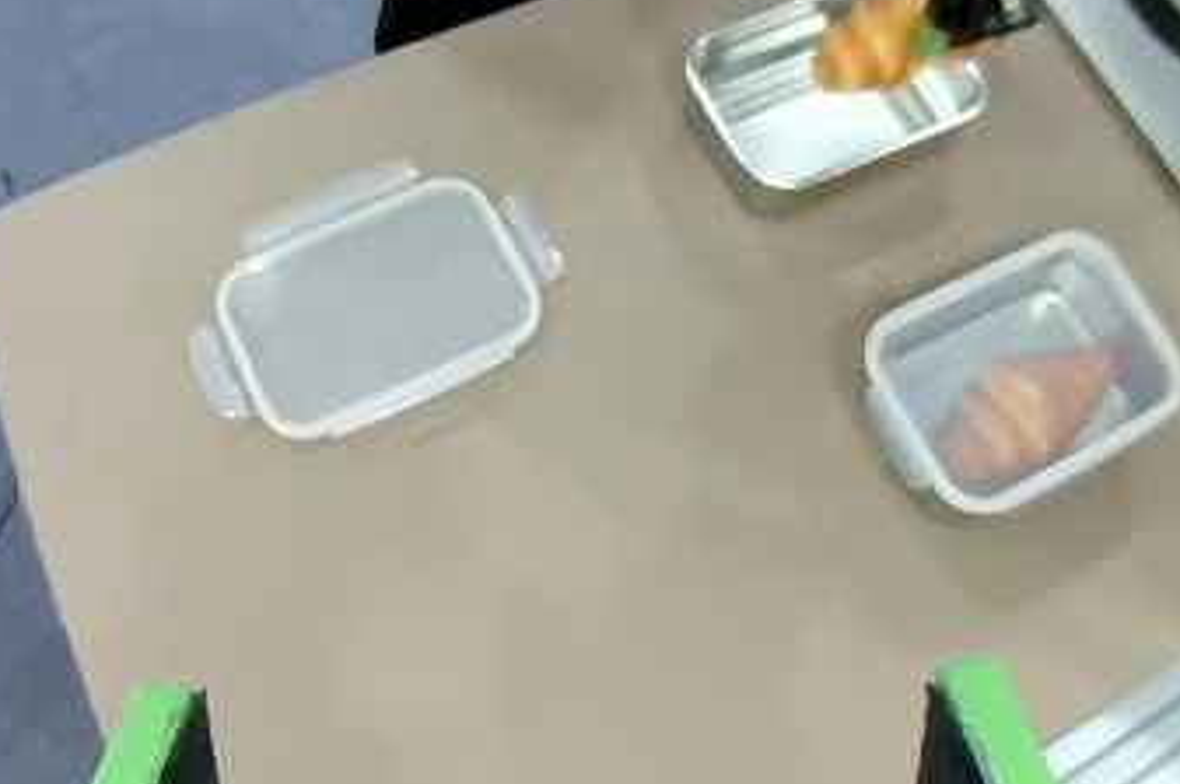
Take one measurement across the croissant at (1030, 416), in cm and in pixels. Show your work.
Actual size ≈ 6.8 cm
Edges: (984, 370), (1064, 449)
Size in pixels = sqrt((1064 - 984)^2 + (449 - 370)^2) = 112 px
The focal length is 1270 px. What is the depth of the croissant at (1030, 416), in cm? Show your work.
Distance from the camera = focal length * actual size / size in pixels = 1270 * 6.8 / 112 = 77.1 cm
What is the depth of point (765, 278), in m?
0.802
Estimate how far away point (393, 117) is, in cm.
84.0
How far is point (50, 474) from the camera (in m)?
0.738
